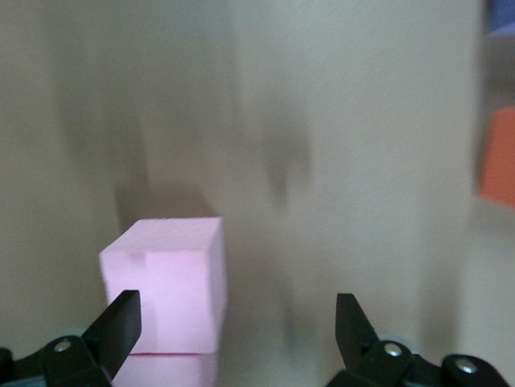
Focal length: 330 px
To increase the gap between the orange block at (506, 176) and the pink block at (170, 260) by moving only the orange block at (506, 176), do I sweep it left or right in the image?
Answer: right
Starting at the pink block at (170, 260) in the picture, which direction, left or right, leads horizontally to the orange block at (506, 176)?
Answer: right
